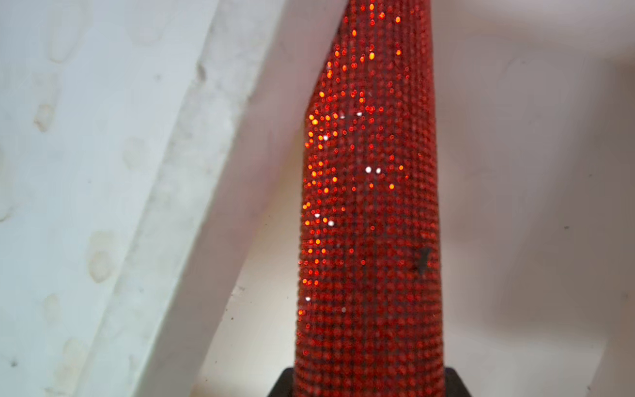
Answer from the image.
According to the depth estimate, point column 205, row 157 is 75 mm from the camera.
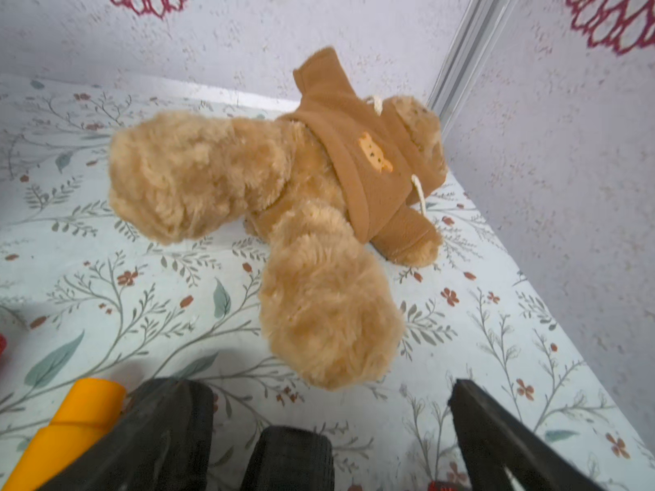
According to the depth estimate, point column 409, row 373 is 200 mm from the camera.
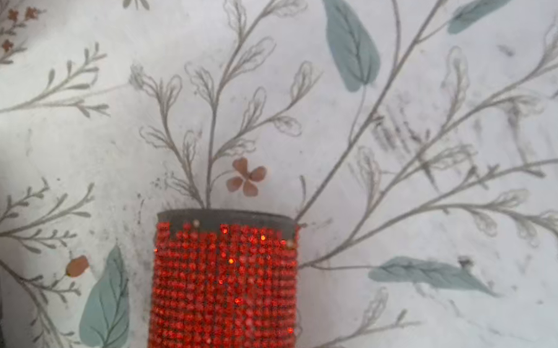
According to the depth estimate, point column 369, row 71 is 143 mm from the camera.
